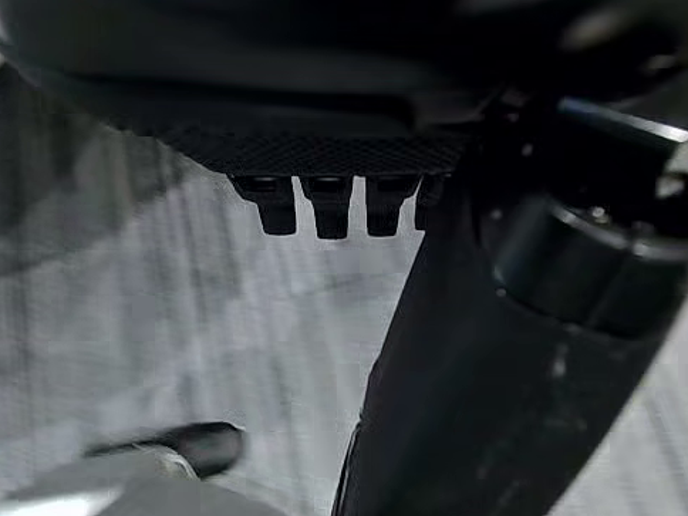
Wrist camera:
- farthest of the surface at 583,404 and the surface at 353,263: the surface at 353,263
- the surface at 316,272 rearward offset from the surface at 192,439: 109 mm
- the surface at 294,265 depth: 651 mm
